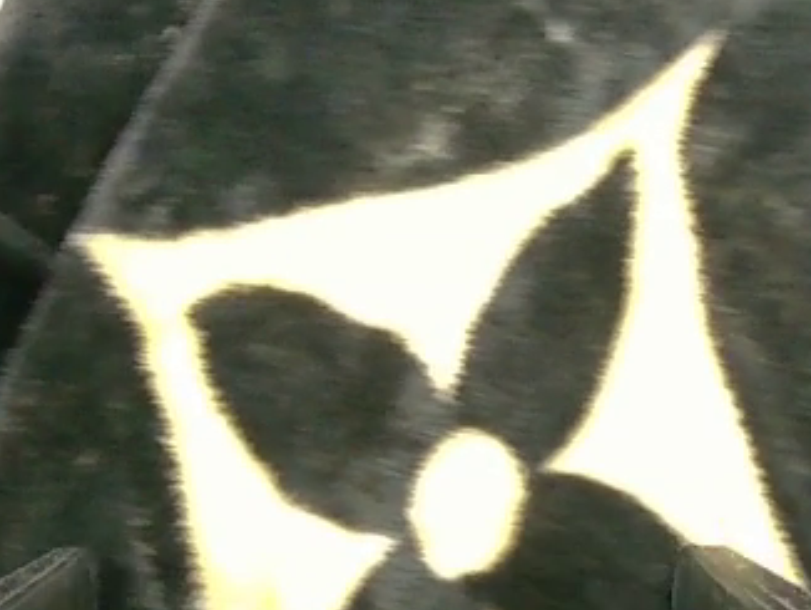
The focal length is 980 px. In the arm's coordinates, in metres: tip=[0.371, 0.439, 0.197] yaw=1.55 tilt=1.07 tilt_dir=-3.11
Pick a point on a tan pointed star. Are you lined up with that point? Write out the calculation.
Tan pointed star: pixel (463, 501)
Where the gripper would land if it went straight down: (395, 568)
Gap right in the picture ≈ 0.012 m
Gap up in the picture ≈ 0.011 m
Picture right, in the arm's axes = (cos(yaw), sin(yaw)) = (cos(1.55), sin(1.55)) = (0.021, 1.000)
Picture up, in the arm's axes = (-sin(yaw), cos(yaw)) = (-1.000, 0.021)
Move = gap right * picture right + gap up * picture up = 0.012 * (0.021, 1.000) + 0.011 * (-1.000, 0.021) = (-0.011, 0.012) m
New position = tip + move = (0.371, 0.439) + (-0.011, 0.012) = (0.360, 0.451) m
Length of the move = sqrt((-0.011)^2 + 0.012^2) = 0.016 m
Lined up (within 0.02 m)? 0.016 < 0.02, so yes
